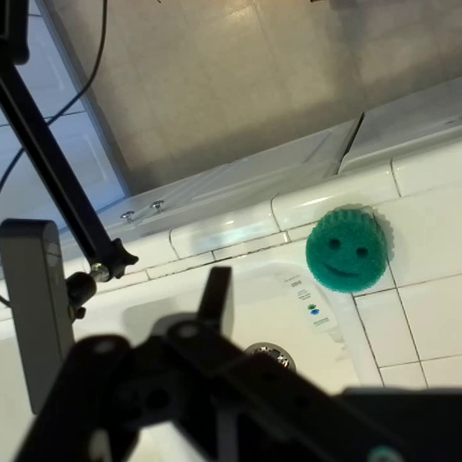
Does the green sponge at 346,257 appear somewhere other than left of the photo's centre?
yes
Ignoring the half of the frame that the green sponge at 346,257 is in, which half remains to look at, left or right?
left
